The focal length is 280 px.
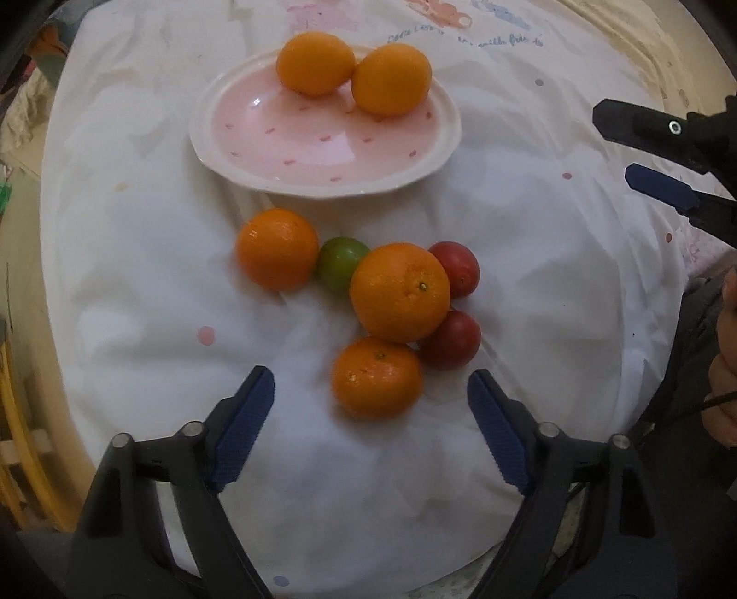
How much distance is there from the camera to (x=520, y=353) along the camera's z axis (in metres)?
0.147

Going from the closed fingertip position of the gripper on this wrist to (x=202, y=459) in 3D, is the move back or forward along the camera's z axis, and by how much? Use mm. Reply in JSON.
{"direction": "back", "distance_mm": 71}

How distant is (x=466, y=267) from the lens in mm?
140

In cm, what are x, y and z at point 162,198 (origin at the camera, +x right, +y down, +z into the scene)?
(-13.3, -6.2, 13.8)

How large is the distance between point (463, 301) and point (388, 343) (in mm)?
59

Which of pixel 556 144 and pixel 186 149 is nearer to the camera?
pixel 186 149

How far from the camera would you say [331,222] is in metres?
0.163

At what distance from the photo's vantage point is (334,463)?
125 mm

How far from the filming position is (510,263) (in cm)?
16.1

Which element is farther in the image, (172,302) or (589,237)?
(589,237)

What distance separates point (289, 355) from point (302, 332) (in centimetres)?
1.4

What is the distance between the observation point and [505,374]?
14.4cm

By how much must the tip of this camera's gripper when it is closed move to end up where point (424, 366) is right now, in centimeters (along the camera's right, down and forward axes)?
(2.8, 0.2, 1.3)

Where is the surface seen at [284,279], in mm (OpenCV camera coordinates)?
(-42, -8, 136)

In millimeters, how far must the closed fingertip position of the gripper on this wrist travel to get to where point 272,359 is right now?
52

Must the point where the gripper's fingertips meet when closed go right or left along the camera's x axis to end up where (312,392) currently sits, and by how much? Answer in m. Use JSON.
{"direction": "left", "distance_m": 0.030}

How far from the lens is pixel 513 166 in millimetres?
180

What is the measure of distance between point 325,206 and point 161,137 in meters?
0.150

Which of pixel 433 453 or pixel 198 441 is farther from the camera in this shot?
pixel 433 453

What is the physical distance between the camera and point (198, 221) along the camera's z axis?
0.143 meters

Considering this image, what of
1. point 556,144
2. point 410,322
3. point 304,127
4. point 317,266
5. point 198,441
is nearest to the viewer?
point 198,441

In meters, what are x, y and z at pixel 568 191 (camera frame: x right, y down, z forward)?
(0.162, -0.085, 0.180)

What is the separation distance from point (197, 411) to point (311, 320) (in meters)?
0.082

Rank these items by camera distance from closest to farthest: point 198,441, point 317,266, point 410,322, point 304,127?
point 198,441 < point 410,322 < point 317,266 < point 304,127

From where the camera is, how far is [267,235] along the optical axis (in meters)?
0.126

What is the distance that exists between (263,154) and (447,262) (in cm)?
14.1

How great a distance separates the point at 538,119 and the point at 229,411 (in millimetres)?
332
